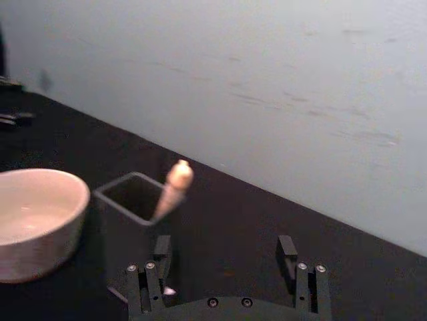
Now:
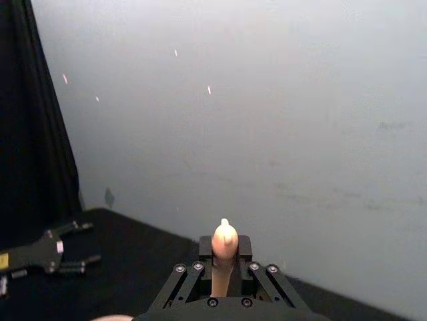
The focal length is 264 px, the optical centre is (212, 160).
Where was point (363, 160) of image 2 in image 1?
[319, 64]
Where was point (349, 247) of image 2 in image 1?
[284, 150]
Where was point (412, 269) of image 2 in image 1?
[330, 171]
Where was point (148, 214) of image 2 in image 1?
[90, 104]
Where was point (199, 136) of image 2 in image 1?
[160, 16]
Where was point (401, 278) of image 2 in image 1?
[319, 178]
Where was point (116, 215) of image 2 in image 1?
[52, 102]
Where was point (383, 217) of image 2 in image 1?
[320, 123]
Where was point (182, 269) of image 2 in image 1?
on the gripper
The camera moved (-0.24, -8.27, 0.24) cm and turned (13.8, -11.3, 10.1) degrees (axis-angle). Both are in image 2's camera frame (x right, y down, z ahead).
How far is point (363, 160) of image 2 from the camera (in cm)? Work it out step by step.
In image 1: (319, 64)
Lens distortion: small
Without the rotation = (319, 64) rotated by (-13.8, 11.3, -10.1) degrees = (361, 104)
Shift in y = 104 - 160 = -56 px
Pixels from centre = 104 - 160 = -56 px
Depth = (focal length × move down - pixels from centre × move ahead) / shift = (264 × (-8.27) - (-56) × 0.24) / (-56) = (-2183.28 - (-13.44)) / (-56) = -2169.84 / (-56) = 38.7 cm
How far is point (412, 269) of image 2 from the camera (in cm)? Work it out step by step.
In image 1: (330, 171)
Lens distortion: small
Without the rotation = (330, 171) rotated by (-13.8, 11.3, -10.1) degrees = (411, 212)
Shift in y = 212 - 269 = -57 px
Pixels from centre = 212 - 160 = 52 px
Depth = (focal length × move down - pixels from centre × move ahead) / shift = (264 × (-8.27) - 52 × 0.24) / (-57) = (-2183.28 - 12.48) / (-57) = -2195.76 / (-57) = 38.5 cm
